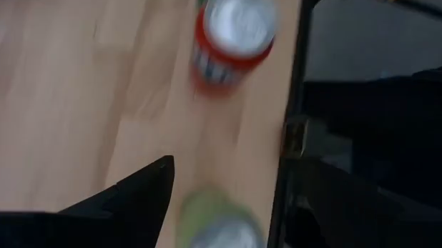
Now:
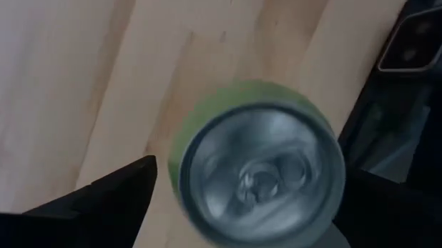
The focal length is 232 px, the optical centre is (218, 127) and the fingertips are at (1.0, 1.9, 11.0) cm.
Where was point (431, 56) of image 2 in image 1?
[301, 144]
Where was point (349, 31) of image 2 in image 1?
[258, 131]
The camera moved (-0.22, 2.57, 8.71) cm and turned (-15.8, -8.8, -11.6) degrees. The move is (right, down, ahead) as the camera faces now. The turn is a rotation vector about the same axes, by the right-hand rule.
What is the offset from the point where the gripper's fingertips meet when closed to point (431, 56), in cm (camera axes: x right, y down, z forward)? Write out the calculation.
In image 1: (301, 144)
Lens distortion: small
Corrected for the turn = (301, 144) rotated by (15.8, 8.8, 11.6) degrees = (346, 100)
Disparity in x = 346 − 431 = -85 px
Pixels from centre = 346 − 218 = 128 px
Depth = (focal length × move right − pixels from centre × move ahead) ÷ disparity = (232 × (-0.22) − 128 × 8.71) ÷ (-85) = (-51.04 − 1114.88) ÷ (-85) = -1165.92 ÷ (-85) = 13.7 cm
Right of the camera = (x − centre x) × depth ÷ focal length = (431 − 218) × 13.7 ÷ 232 = 12.6 cm
Down from the camera = (y − centre y) × depth ÷ focal length = (56 − 127) × 13.7 ÷ 232 = -4.2 cm
Offset = (right, down, depth) − fingertips = (12.6, -4.2, 13.7) − (1.0, 1.9, 11.0) = (11.6, -6.1, 2.7) cm
Is that point where the fingertips would close? no
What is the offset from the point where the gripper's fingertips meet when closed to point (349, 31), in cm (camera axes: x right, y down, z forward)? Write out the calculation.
In image 1: (258, 131)
Lens distortion: small
Corrected for the turn = (258, 131) rotated by (15.8, 8.8, 11.6) degrees = (303, 77)
Disparity in x = 303 − 349 = -46 px
Pixels from centre = 303 − 218 = 85 px
Depth = (focal length × move right − pixels from centre × move ahead) ÷ disparity = (232 × (-0.22) − 85 × 8.71) ÷ (-46) = (-51.04 − 740.35) ÷ (-46) = -791.39 ÷ (-46) = 17.2 cm
Right of the camera = (x − centre x) × depth ÷ focal length = (349 − 218) × 17.2 ÷ 232 = 9.7 cm
Down from the camera = (y − centre y) × depth ÷ focal length = (31 − 127) × 17.2 ÷ 232 = -7.1 cm
Offset = (right, down, depth) − fingertips = (9.7, -7.1, 17.2) − (1.0, 1.9, 11.0) = (8.7, -9.0, 6.2) cm
Is that point where the fingertips would close? no
